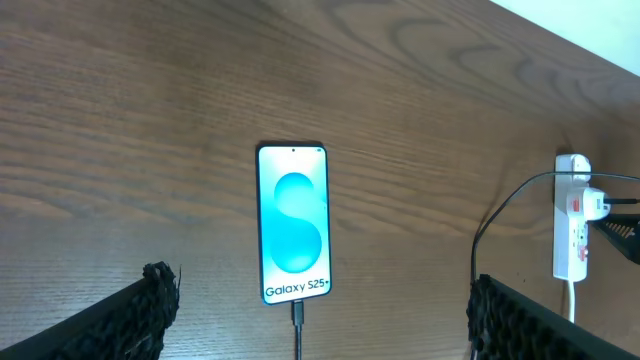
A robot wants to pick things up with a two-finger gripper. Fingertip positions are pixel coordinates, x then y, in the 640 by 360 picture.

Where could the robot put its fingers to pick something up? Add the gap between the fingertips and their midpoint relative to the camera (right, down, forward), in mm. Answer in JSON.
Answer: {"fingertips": [[252, 239], [334, 230]], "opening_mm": 90, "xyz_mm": [-27, 57, 337]}

